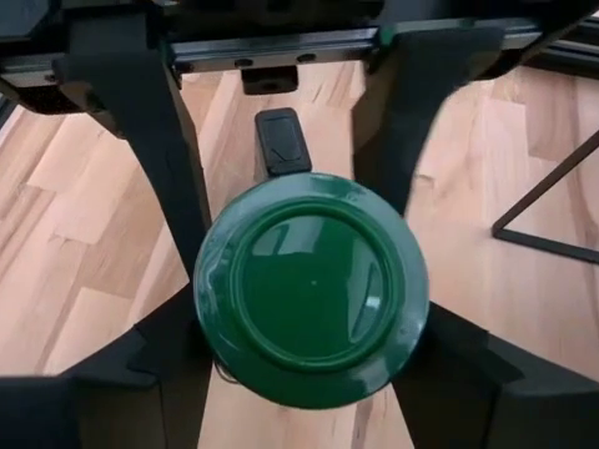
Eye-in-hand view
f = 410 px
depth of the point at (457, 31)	108 mm
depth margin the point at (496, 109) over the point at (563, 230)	57 mm
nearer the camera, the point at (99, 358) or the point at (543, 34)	the point at (99, 358)
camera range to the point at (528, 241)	362 mm
